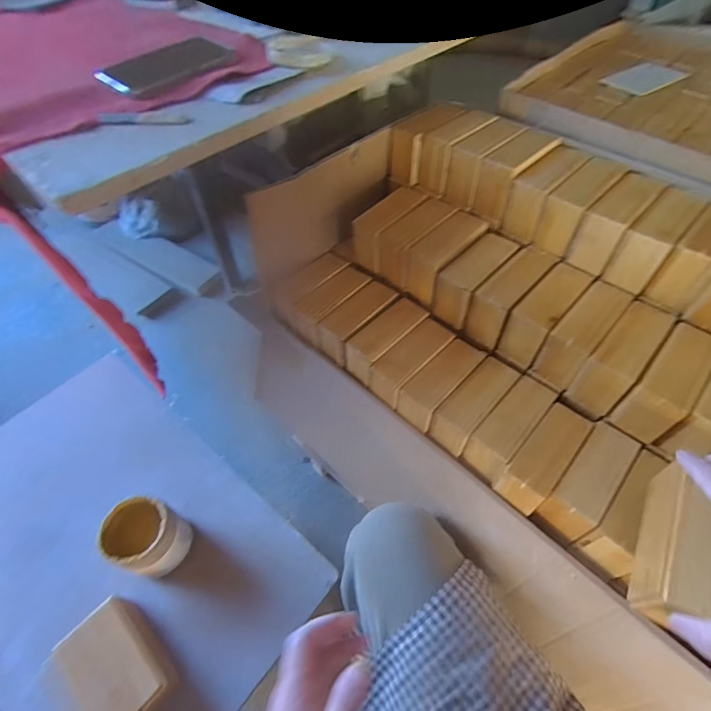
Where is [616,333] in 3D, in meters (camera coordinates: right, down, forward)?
(0.305, -0.025, 0.461)

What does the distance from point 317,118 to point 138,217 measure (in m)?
1.213

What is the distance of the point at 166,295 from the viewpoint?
1.399 m

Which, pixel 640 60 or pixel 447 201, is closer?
pixel 447 201

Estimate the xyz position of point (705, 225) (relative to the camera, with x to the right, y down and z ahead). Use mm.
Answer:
(409, -152, 460)

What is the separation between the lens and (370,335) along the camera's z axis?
54.9 cm

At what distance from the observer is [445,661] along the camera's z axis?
399 mm

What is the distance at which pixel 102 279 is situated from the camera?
4.366ft

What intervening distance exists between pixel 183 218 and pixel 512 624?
65.40 inches

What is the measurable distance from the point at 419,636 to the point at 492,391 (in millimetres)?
286

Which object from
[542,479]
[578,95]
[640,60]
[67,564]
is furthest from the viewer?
[640,60]

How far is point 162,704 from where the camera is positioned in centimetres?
43.8

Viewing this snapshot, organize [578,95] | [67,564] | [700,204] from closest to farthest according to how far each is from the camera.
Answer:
1. [700,204]
2. [67,564]
3. [578,95]

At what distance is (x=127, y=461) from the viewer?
64.4cm

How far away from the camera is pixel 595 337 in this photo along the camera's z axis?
45.7cm

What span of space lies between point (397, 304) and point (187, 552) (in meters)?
0.459

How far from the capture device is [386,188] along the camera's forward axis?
0.670 meters

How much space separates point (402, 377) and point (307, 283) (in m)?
0.210

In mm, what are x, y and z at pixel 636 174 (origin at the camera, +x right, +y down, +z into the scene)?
(374, -242, 525)

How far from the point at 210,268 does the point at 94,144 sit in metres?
1.112

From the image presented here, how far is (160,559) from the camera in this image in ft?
1.608

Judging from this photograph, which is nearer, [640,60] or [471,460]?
[471,460]
